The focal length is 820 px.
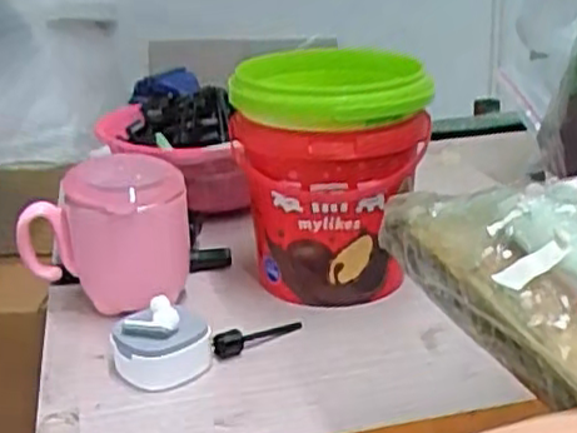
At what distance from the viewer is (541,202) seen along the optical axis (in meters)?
0.300

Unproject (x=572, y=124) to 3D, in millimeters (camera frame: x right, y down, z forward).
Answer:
(161, -52, 465)

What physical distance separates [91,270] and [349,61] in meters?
0.238

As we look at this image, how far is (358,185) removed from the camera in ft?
1.704

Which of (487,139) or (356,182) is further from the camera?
(487,139)

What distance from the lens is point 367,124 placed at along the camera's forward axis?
0.508 metres

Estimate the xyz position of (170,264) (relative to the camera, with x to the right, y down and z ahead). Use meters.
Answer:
(-0.083, 0.034, 0.583)

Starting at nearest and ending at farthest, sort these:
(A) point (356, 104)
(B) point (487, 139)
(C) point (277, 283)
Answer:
(A) point (356, 104)
(C) point (277, 283)
(B) point (487, 139)

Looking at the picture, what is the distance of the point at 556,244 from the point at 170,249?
0.337 metres

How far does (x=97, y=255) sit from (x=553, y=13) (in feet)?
1.432

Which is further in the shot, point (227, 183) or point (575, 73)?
point (227, 183)

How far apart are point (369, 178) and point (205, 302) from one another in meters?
0.152

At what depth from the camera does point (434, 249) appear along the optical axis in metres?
0.322

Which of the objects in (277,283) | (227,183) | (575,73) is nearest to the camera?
(575,73)

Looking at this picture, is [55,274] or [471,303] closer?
[471,303]

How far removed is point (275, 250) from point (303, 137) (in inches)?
3.66

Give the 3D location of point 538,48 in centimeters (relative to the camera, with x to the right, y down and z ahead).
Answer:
(22.5, -15.1, 73.7)

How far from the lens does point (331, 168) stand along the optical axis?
0.508m

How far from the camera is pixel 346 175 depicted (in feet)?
1.679

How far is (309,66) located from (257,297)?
0.552 feet

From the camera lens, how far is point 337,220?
0.531 m

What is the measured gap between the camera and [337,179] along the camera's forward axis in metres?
0.514

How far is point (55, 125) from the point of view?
147.4 cm
